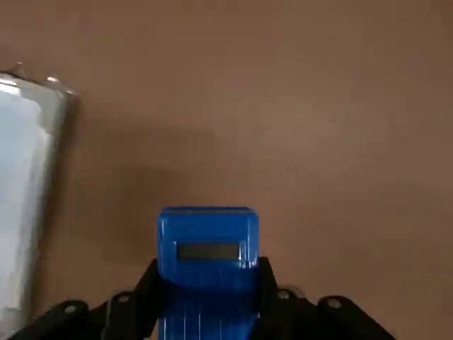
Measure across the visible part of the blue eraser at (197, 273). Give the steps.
True size ≈ 4.7 cm
Endpoints: (159, 273), (257, 273)
Size in the image = 257 − 159 = 98 px
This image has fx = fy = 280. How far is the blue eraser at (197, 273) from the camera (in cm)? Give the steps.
Depth = focal length × true size ÷ size in the image = 280 × 4.7 ÷ 98 = 13.4 cm
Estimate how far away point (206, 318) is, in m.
0.130
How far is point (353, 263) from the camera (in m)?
0.339
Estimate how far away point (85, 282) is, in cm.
32.2
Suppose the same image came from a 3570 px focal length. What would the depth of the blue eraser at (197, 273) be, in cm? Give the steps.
Depth = focal length × true size ÷ size in the image = 3570 × 4.7 ÷ 98 = 171.2 cm
